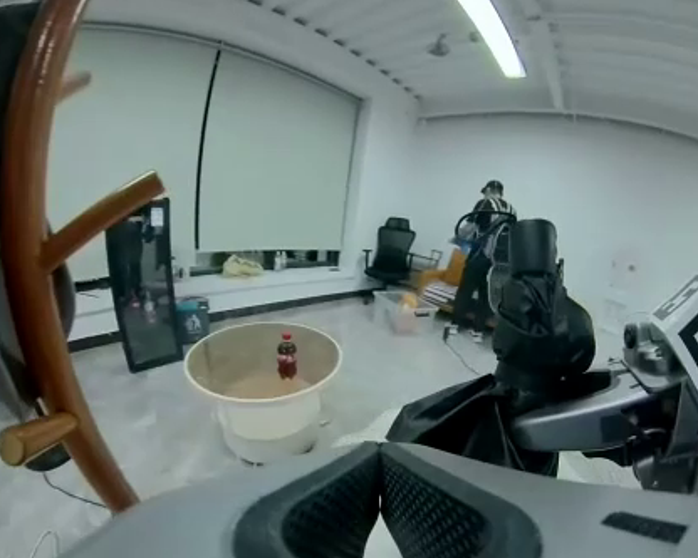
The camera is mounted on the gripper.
the umbrella at pixel [522, 312] depth from viewpoint ... 165 mm.
pixel [247, 434] depth ... 762 mm.
pixel [403, 168] distance from lens ... 3363 mm.
Distance (pixel [247, 434], the umbrella at pixel [522, 312]) ... 935 mm.
further back: pixel [520, 275] or pixel [356, 273] ... Pixel [356, 273].
proximity winner pixel [526, 409] vs pixel [589, 217] ... Pixel [526, 409].
